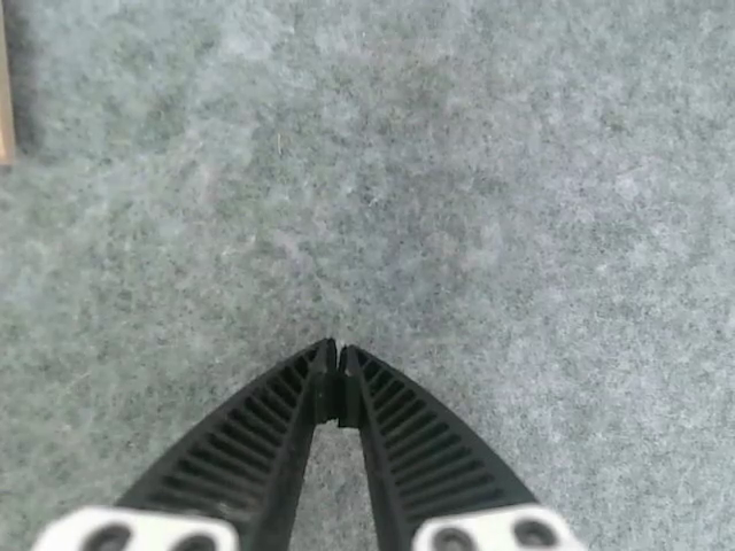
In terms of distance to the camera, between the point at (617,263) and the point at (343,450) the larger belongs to the point at (617,263).
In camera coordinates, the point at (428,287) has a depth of 15.0 cm.
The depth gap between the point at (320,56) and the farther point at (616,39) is 3.1 cm.
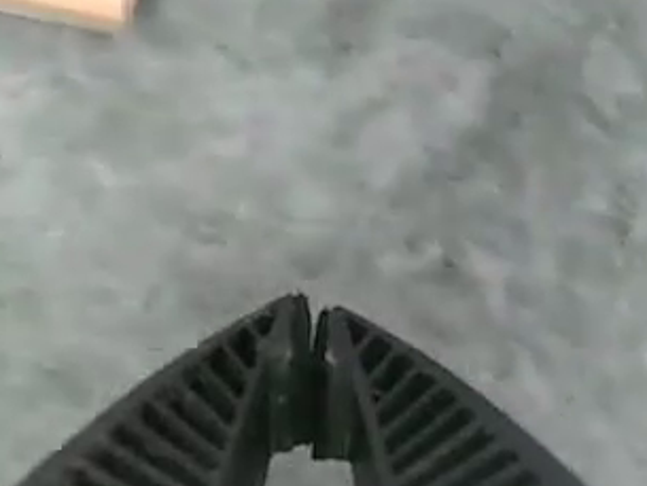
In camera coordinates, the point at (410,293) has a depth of 14.8 cm.
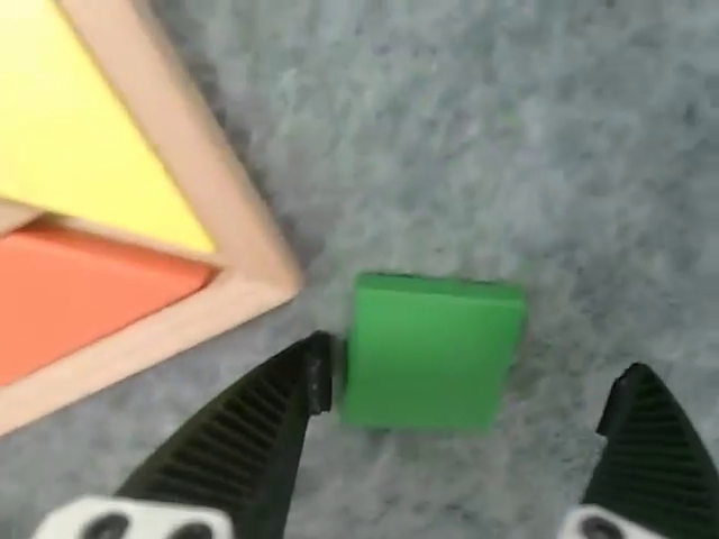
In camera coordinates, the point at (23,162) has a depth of 9.0 cm.
